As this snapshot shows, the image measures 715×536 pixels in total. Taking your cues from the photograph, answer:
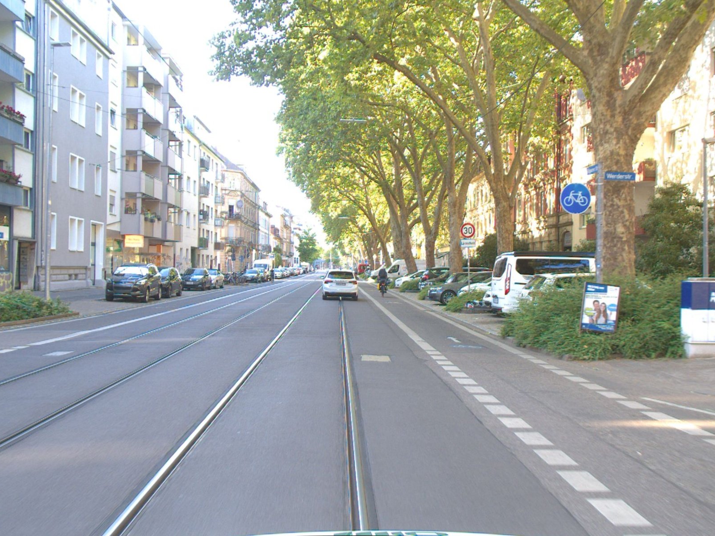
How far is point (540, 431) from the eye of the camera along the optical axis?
22.4ft

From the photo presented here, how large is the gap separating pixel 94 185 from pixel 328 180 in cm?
3415

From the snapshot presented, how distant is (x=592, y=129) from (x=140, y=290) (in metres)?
22.0

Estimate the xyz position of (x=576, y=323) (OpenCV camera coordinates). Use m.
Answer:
(4.34, 1.05, 14.32)

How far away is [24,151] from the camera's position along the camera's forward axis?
34.2 m

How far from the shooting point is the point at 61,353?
12487mm

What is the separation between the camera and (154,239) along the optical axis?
5739 cm

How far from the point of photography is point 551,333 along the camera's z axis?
14.5m

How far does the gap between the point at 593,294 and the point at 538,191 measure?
48.1 m

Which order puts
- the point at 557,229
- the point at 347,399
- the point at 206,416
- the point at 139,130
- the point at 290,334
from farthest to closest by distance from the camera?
the point at 557,229 > the point at 139,130 > the point at 290,334 > the point at 347,399 > the point at 206,416

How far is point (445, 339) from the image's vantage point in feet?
53.3

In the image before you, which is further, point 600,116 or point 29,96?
point 29,96

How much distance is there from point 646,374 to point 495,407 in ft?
15.2

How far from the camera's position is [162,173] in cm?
5723

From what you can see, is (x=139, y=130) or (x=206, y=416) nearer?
(x=206, y=416)

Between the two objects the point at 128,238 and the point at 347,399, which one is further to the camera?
the point at 128,238

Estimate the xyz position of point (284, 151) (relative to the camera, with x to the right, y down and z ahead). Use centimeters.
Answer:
(-714, -1086, 7058)

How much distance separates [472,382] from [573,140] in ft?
150

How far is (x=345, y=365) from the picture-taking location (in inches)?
453

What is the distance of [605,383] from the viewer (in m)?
10.3

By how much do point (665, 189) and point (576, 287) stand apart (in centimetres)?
1915

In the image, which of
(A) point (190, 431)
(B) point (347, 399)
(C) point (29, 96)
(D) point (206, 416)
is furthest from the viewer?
(C) point (29, 96)

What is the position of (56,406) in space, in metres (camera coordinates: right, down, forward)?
(-3.34, 1.46, 7.98)
